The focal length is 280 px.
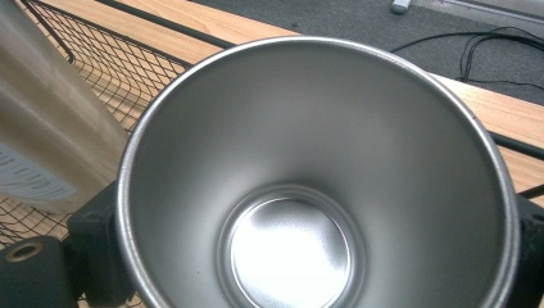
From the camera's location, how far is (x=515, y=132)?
0.769 ft

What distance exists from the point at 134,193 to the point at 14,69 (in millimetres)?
117

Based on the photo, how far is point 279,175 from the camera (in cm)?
12.4

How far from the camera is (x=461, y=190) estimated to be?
0.248 ft

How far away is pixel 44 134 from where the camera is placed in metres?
0.151

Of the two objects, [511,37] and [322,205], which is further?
[511,37]

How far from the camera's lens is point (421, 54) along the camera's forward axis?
120.5 cm

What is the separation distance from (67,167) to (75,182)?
15 mm

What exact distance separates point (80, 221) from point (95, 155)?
5.83 inches

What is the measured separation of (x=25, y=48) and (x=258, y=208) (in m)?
0.135

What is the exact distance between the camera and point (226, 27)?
0.309 meters

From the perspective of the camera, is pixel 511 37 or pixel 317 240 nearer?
pixel 317 240

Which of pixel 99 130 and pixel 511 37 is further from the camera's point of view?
pixel 511 37

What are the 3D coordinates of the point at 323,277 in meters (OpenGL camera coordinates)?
(0.022, -0.051, -0.114)

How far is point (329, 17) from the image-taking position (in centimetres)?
131.7

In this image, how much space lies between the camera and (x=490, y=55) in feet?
3.902

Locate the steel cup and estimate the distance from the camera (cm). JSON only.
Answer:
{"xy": [308, 193], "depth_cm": 13.1}

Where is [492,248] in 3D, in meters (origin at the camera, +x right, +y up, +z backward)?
(0.051, -0.022, -0.064)
